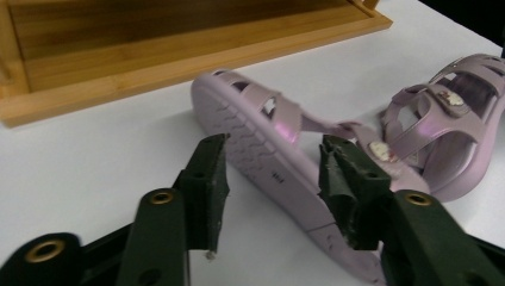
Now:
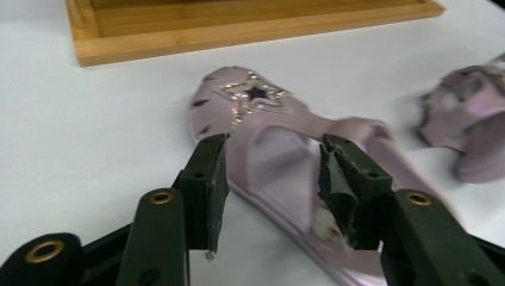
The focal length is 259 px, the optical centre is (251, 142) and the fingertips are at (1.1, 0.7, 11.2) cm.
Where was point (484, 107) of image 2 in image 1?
[434, 128]
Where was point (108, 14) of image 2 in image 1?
[41, 64]
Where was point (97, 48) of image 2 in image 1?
[24, 105]
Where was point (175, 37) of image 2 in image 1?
[116, 83]
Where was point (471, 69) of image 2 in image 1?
[417, 88]
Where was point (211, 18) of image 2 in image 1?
[155, 56]
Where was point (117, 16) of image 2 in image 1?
[50, 65]
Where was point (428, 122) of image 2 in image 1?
[386, 140]
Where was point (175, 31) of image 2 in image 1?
[116, 76]
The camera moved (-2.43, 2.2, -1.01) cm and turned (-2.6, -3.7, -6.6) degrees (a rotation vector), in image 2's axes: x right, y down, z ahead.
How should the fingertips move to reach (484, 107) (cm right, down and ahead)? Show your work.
In image 1: (434, 128)
Lens distortion: small
Corrected for the turn = (434, 128) rotated by (2.6, 3.7, 6.6) degrees = (462, 138)
Parallax in y = 138 - 107 = 31 px
Pixels from centre = 138 - 142 = -4 px
Depth = (focal length * move down - pixels from centre * move ahead) / parallax = (259 * 2.2 - (-4) * (-1.01)) / 31 = (569.8 - 4.04) / 31 = 565.76 / 31 = 18.3 cm
Right of the camera ~ 16.7 cm
Down from the camera ~ -2.5 cm
Offset = (right, down, depth) - fingertips = (16.7, -2.5, 18.3) - (1.1, 0.7, 11.2) = (15.6, -3.2, 7.1) cm
If I closed now, would that point be between the fingertips? no
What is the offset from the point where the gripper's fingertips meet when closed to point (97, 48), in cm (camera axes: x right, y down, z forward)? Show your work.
In image 1: (24, 105)
Lens distortion: small
Corrected for the turn = (24, 105) rotated by (2.6, 3.7, 6.6) degrees = (56, 71)
Parallax in x = 56 - 97 = -41 px
Pixels from centre = 56 - 251 = -195 px
Depth = (focal length * move right - pixels from centre * move ahead) / parallax = (259 * (-2.43) - (-195) * (-1.01)) / (-41) = (-629.37 - 196.95) / (-41) = -826.32 / (-41) = 20.2 cm
Right of the camera ~ -12.2 cm
Down from the camera ~ -7.4 cm
Offset = (right, down, depth) - fingertips = (-12.2, -7.4, 20.2) - (1.1, 0.7, 11.2) = (-13.3, -8.1, 9.0) cm
If I closed now, would that point be between the fingertips? no
